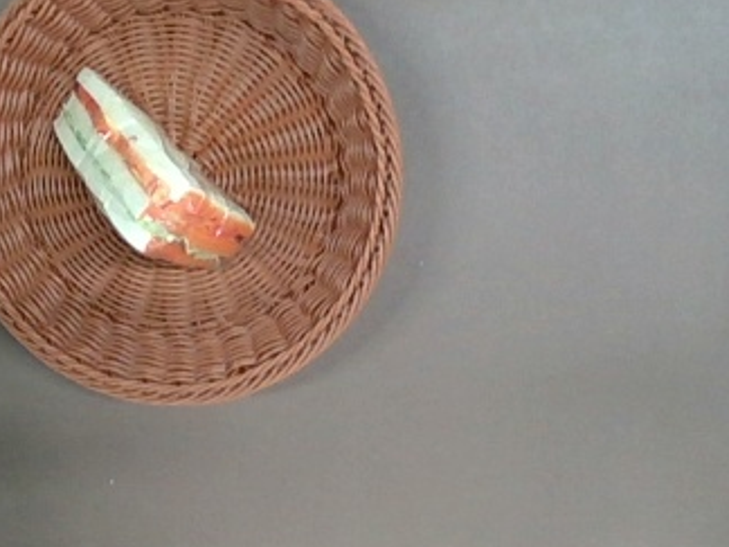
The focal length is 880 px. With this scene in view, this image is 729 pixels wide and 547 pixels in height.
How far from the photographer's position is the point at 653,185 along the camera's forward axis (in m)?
0.626

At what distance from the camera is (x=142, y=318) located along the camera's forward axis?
1.970ft

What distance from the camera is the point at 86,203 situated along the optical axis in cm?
58.7

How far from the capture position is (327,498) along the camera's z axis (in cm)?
64.3

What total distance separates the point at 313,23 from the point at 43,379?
1.036 feet

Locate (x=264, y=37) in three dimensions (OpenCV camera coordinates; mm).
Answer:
(-68, -156, 586)

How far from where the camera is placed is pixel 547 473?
65.2 centimetres

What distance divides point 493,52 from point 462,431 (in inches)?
10.33

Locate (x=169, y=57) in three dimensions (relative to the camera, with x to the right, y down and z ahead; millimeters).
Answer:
(-131, -145, 582)

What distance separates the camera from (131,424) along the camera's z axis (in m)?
0.626

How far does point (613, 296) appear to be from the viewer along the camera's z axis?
636 millimetres

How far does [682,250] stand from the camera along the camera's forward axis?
2.081 ft

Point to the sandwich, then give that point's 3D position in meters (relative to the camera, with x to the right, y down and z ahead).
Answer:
(151, 176), at (-0.124, -0.056, 0.499)

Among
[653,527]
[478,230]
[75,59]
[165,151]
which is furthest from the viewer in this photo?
[653,527]

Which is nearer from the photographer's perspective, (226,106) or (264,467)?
(226,106)

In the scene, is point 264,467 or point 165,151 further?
point 264,467

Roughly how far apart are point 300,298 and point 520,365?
0.547 ft

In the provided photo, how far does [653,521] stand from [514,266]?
21.6cm

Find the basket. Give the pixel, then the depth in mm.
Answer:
(25, 273), 576 mm
